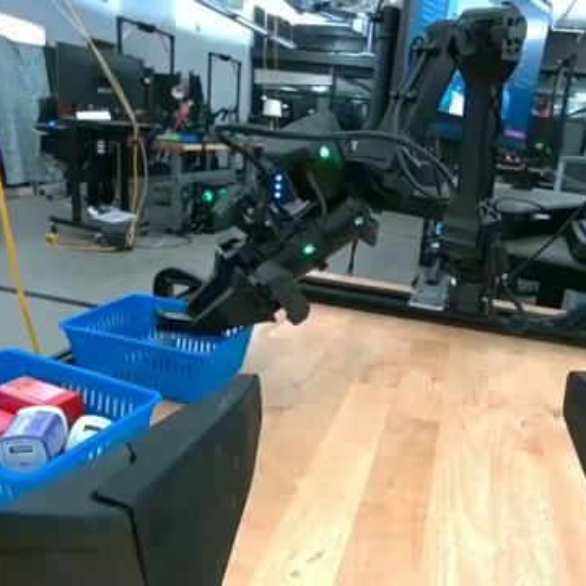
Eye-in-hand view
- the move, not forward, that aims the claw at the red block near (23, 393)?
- Aligning the claw with the red block near (23, 393) in the gripper's frame takes 24.9 centimetres left and 13.2 centimetres down.
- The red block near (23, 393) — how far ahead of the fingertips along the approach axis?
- Ignoring sideways offset, the red block near (23, 393) is ahead of the fingertips along the gripper's pointing direction by 22.5 centimetres.
